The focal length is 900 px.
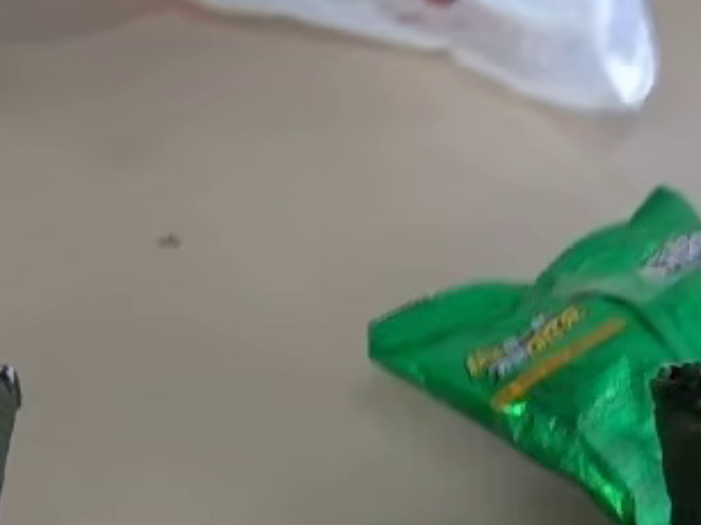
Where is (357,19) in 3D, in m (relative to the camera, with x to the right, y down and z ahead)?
(0.002, -0.113, 0.432)

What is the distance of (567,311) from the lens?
10.68 inches

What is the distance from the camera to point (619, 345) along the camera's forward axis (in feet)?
0.853

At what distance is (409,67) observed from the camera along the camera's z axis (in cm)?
42.9

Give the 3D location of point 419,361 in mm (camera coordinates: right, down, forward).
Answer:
(19, 29, 263)

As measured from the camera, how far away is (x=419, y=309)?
0.275m

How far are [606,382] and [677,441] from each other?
0.158 metres

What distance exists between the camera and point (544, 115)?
1.420ft

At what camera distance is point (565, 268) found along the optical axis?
0.985 feet

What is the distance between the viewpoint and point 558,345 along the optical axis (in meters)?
0.262

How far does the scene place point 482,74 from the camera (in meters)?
0.441

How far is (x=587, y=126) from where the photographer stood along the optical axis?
0.434 metres

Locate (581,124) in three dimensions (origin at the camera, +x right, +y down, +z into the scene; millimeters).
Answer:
(105, -63, 434)
